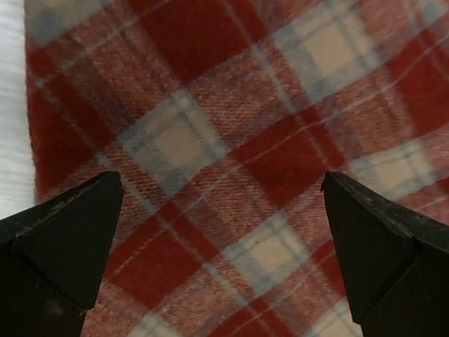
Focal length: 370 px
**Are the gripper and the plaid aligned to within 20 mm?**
Yep.

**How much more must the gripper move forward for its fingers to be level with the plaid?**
Roughly 65 mm.

